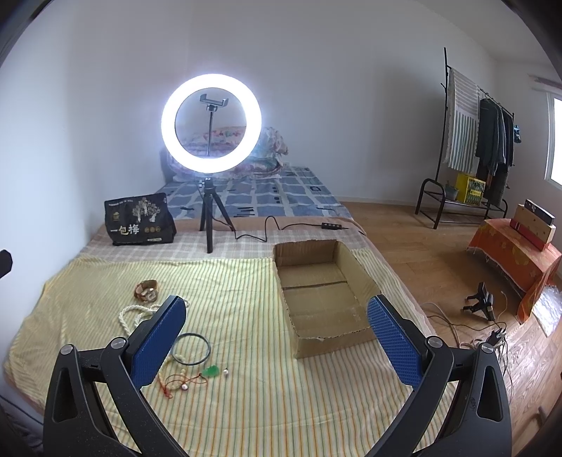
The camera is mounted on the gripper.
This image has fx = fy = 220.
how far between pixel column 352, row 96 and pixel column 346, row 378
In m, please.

1.892 meters.

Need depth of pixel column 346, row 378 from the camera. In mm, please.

263 millimeters.

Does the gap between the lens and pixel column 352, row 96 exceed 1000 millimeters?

Yes.

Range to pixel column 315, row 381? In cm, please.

26.5 centimeters.

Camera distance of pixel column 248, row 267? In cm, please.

51.0 centimeters.

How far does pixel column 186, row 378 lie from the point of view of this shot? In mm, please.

256 millimeters.

